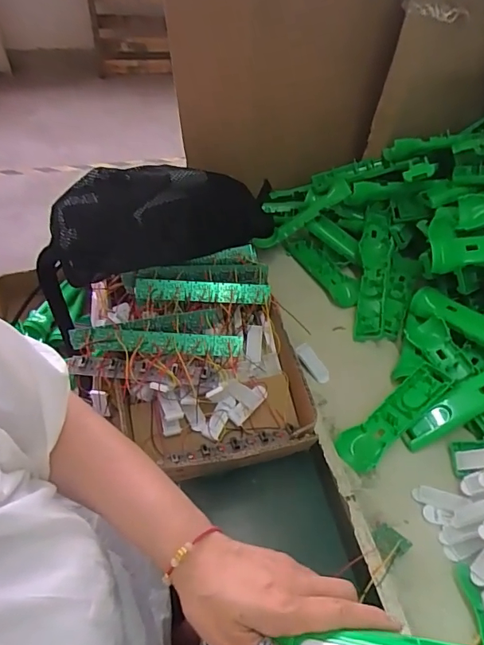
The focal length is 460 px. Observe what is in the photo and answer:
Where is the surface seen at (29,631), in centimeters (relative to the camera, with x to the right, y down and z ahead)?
(-10.8, 15.7, 23.7)

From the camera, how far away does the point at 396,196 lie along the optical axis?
0.671 metres

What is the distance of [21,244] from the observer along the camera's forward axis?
1290 millimetres

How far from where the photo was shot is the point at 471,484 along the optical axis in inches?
19.34

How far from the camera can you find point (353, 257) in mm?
685

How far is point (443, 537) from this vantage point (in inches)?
18.52

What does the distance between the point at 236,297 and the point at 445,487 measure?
31.6 cm

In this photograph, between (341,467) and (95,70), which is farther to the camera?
(95,70)

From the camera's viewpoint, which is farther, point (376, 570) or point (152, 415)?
point (152, 415)

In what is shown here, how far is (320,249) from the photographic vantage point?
27.42 inches

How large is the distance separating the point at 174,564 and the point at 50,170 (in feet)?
4.170

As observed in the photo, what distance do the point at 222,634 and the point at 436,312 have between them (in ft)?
1.541

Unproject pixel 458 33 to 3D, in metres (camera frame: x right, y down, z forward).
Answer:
(0.274, -0.364, 0.586)

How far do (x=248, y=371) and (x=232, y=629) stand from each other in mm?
303

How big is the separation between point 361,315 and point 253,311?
0.151 metres

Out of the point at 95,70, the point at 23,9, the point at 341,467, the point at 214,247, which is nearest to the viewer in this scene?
the point at 341,467

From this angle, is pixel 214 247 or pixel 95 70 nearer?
pixel 214 247

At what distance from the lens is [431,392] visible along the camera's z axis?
538 mm

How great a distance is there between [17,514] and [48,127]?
1314mm

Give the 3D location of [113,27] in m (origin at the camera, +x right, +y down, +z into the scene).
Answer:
(-0.354, -0.813, 1.281)

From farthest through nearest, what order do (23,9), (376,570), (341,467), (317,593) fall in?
1. (23,9)
2. (341,467)
3. (376,570)
4. (317,593)

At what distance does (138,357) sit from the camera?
1.627 ft

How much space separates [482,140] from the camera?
24.52 inches
